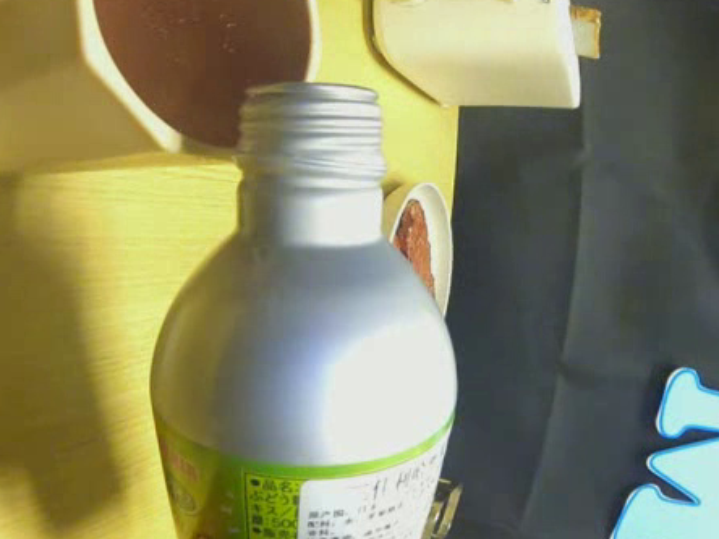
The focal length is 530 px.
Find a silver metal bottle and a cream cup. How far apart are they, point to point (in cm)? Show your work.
Silver metal bottle: pixel (303, 358), depth ≈ 8.2 cm
Cream cup: pixel (130, 34), depth ≈ 17.2 cm
Gap in the image plane ≈ 16.3 cm
Depth gap = 17.2 - 8.2 = 9.0 cm
Straight-line distance = √(gap in the image plane² + depth gap²) = √(16.3² + 9.0²) = 18.6 cm
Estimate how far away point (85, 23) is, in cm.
8.3
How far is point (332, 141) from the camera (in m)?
0.08
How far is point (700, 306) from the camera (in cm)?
55.4
